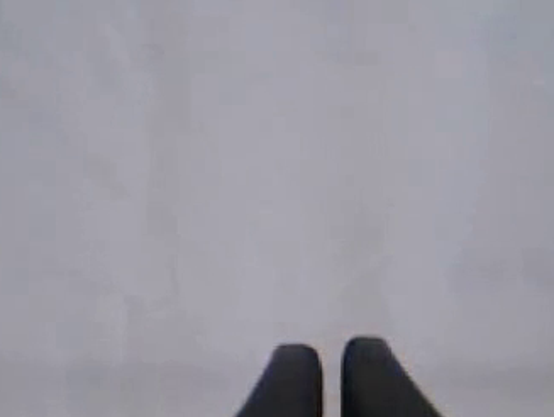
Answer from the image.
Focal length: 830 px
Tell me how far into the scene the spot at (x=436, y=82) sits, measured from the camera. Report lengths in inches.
About 26.7 in
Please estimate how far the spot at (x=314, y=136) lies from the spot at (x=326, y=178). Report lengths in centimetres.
About 3.6 cm
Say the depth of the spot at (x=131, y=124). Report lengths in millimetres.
About 684 mm
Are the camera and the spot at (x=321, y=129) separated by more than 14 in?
Yep
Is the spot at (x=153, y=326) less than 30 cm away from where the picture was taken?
Nope
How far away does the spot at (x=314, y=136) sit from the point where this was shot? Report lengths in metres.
About 0.685 m
